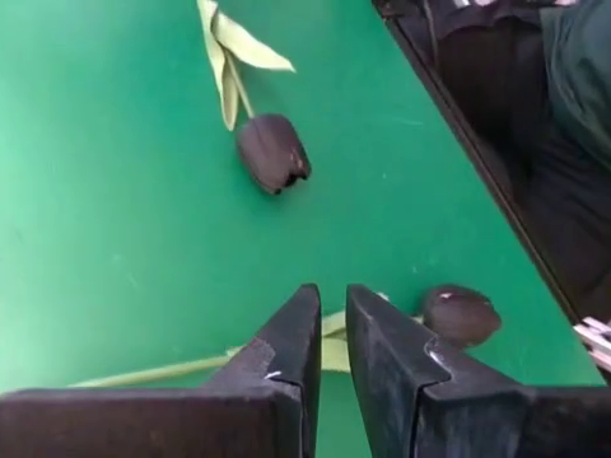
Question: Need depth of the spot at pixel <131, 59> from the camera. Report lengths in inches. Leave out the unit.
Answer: 9.6

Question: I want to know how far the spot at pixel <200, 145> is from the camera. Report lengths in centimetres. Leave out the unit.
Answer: 24.0

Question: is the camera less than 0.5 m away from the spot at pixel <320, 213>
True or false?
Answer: true

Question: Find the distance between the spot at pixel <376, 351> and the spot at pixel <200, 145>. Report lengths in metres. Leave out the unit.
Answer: 0.193

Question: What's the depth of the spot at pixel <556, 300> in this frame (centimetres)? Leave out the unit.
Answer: 29.4

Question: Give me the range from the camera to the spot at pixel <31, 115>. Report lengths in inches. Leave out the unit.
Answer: 8.3

